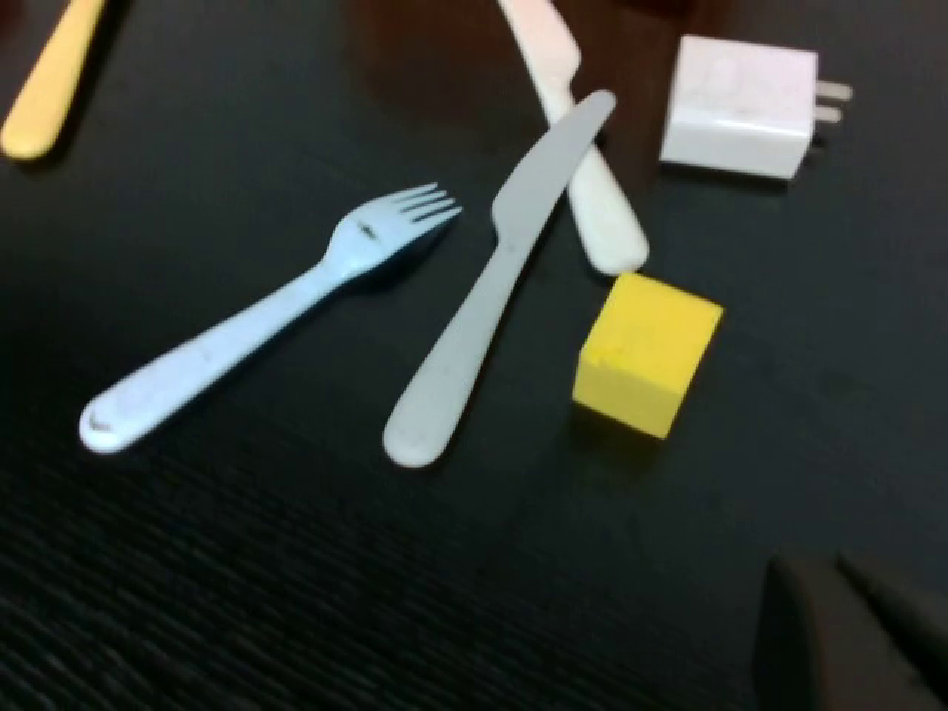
Along the camera's viewing axis, the knife at 425,415 is 30.3 cm out.
The yellow cube at 653,332 measures 3.3 cm across.
The longest measurement of the yellow cube at 653,332 is around 4.7 cm.
In terms of distance to the camera, between the fork at 379,228 and the yellow cube at 653,332 the larger belongs to the fork.
The yellow cube at 653,332 and the fork at 379,228 sit about 11.0 cm from each other.
